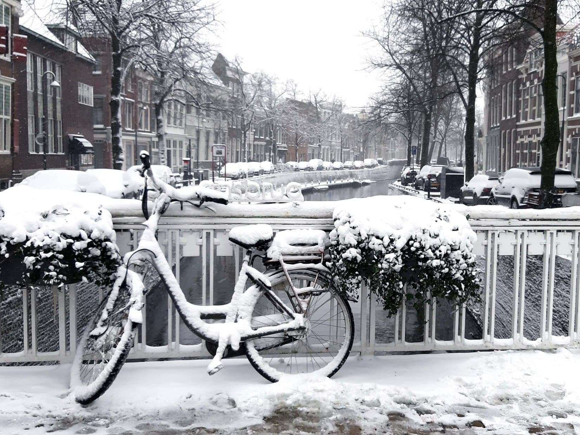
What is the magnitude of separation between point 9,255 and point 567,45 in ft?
133

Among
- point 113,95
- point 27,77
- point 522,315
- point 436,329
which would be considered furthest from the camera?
point 27,77

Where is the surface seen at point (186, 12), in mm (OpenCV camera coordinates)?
(-3605, -7185, 24877)

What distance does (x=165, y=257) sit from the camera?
4.64 metres

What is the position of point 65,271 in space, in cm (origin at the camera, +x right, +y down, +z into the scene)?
(-132, 32, 423)

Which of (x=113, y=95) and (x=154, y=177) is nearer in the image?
(x=154, y=177)

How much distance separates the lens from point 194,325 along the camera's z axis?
4.35 meters

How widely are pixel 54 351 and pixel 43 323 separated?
1418mm

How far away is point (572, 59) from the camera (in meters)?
40.3

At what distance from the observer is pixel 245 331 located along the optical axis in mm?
4368

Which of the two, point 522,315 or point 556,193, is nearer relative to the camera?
point 522,315

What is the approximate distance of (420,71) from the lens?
32.5 m

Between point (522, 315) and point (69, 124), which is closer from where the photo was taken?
point (522, 315)

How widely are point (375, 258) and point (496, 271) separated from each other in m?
1.11

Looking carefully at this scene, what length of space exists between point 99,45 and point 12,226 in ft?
90.6

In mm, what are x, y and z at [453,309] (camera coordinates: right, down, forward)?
(1199, 677, 5079)

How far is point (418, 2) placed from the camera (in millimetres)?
20277

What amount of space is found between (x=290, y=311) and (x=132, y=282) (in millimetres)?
987

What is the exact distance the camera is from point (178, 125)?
226ft

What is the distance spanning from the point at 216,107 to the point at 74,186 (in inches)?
718

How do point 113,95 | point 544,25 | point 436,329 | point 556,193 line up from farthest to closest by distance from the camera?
1. point 113,95
2. point 556,193
3. point 544,25
4. point 436,329

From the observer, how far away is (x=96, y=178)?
19.0 m

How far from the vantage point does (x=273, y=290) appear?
14.8ft
